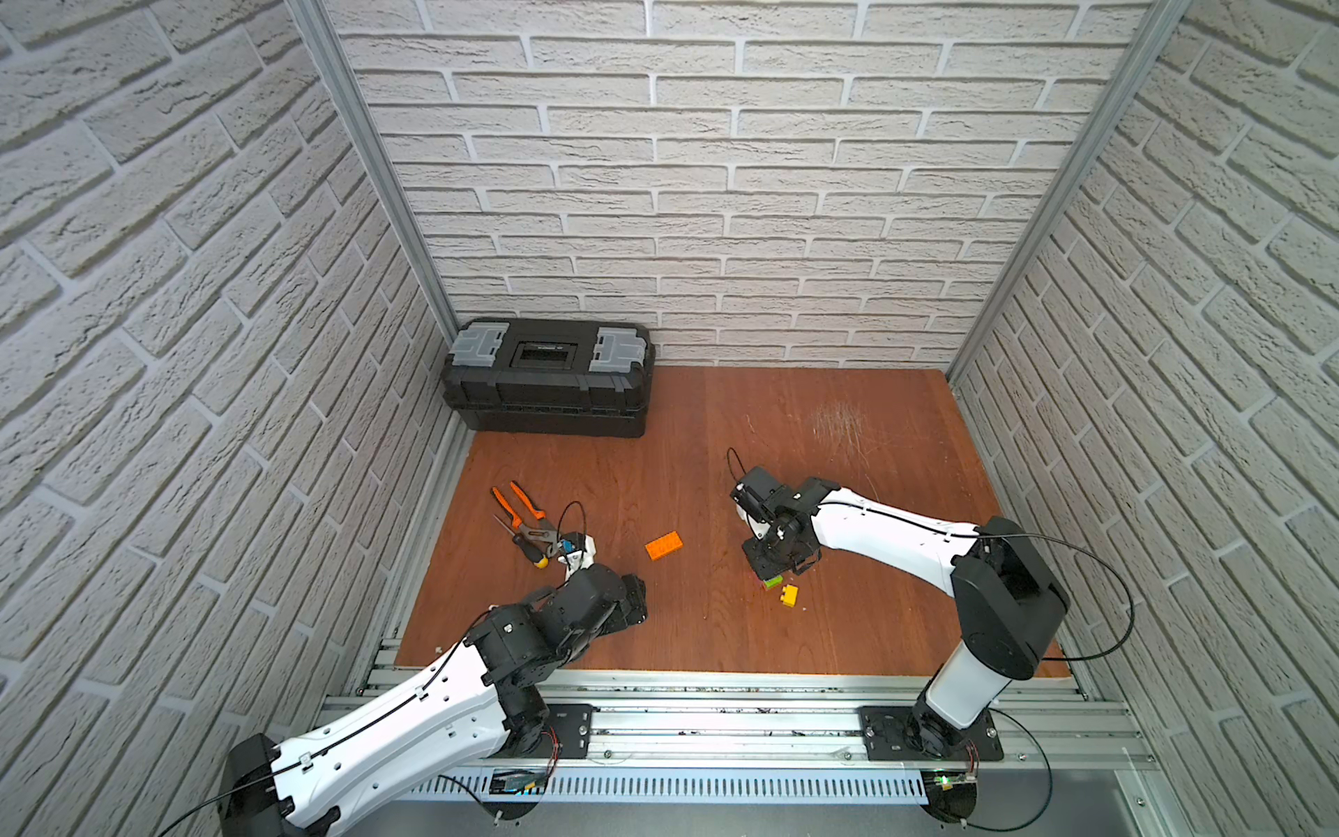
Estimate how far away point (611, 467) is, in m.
1.063
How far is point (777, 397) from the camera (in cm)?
118.8
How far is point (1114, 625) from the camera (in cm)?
80.5
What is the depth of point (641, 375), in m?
1.002
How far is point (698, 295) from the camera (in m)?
1.104
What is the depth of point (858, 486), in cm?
103.7
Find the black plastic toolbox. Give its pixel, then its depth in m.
(552, 376), 0.984 m
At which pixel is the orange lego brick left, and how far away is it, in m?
(670, 542), 0.943 m
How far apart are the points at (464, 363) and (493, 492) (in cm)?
26.1
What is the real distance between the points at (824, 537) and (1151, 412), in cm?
54.3
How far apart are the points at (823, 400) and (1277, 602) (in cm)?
75.2
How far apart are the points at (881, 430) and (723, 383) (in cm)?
37.7
